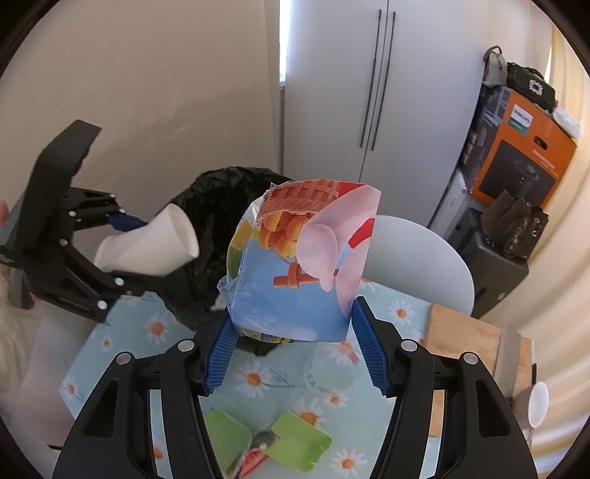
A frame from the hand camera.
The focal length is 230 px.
Q: Is it pixel [278, 420] or pixel [129, 233] that's farther from the camera?
A: For pixel [278, 420] versus pixel [129, 233], the deeper object is pixel [278, 420].
Q: From where this photo was taken, how far away is pixel [426, 138]?
A: From the lens, pixel [426, 138] is about 912 millimetres away.
Q: What's the distance from my viewpoint to pixel [266, 117]?
A: From the lens, pixel [266, 117] is about 756 millimetres away.
